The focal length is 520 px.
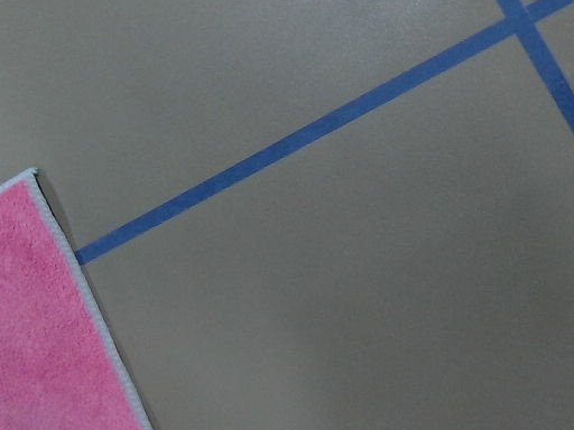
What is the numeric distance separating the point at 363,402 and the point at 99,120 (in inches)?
9.14

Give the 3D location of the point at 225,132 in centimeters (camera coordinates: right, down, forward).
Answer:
(-3.6, -4.9, 30.6)

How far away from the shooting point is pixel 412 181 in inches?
10.90

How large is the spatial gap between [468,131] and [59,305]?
0.261 metres

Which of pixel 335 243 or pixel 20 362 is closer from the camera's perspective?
pixel 335 243

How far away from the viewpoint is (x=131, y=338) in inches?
12.30

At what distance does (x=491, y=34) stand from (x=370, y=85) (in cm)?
6.8

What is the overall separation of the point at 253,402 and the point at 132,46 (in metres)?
0.228

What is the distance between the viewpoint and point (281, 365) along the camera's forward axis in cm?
28.9

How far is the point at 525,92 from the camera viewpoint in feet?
0.872

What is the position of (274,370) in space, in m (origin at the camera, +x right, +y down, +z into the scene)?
(-0.007, 0.087, 0.289)

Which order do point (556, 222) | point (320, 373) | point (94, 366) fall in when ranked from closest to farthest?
point (556, 222) → point (320, 373) → point (94, 366)

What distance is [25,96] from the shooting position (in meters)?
0.344

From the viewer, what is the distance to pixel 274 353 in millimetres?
290

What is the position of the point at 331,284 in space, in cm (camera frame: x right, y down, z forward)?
(2.4, 3.9, 28.4)

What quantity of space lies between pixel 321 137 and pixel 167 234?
10.8 centimetres

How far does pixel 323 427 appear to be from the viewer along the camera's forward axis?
0.281m

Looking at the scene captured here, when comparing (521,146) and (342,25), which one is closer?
(521,146)

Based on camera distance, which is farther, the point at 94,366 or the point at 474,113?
the point at 94,366

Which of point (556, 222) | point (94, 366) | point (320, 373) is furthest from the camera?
point (94, 366)

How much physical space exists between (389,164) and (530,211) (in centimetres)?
7.6

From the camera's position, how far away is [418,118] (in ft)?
0.913

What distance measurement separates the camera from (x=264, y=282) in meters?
0.294
